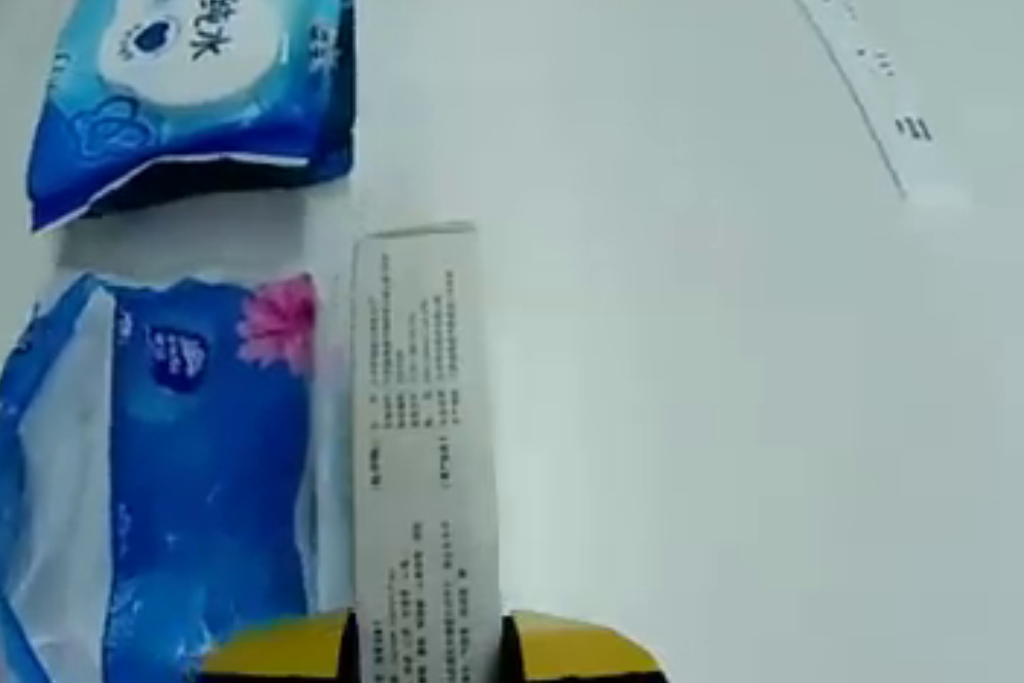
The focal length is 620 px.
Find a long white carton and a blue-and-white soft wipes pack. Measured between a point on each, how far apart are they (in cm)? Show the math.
Long white carton: at (430, 445), depth ≈ 11.6 cm
Blue-and-white soft wipes pack: at (196, 36), depth ≈ 18.9 cm
Gap in the image plane ≈ 15.4 cm
Depth gap = 18.9 - 11.6 = 7.3 cm
Distance = sqrt(gap in the image plane^2 + depth gap^2) = sqrt(15.4^2 + 7.3^2) = 17.0 cm
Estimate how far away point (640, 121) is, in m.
0.218
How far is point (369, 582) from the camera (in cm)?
10.8
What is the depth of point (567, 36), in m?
0.233
